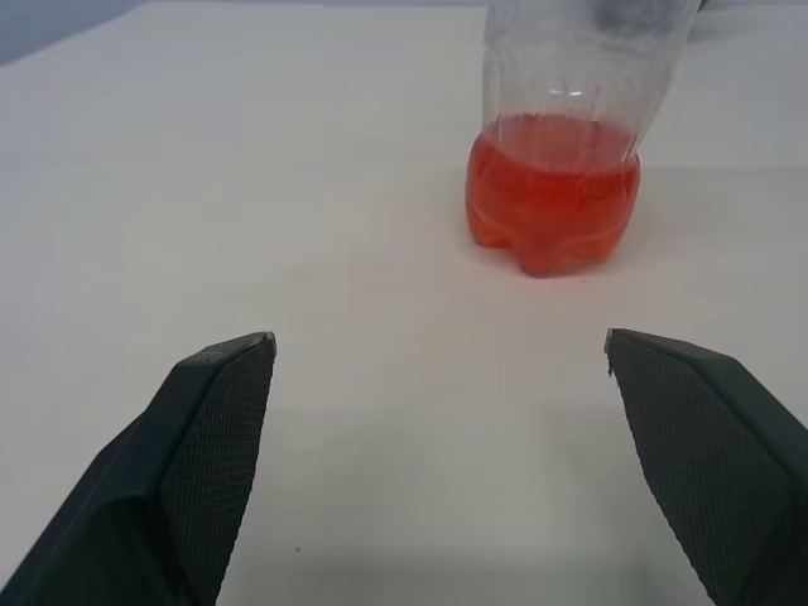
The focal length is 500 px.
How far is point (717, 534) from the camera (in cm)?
6.9
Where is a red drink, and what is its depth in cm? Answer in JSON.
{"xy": [551, 179], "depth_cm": 16.6}
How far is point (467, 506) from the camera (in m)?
0.11
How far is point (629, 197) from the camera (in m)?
0.17
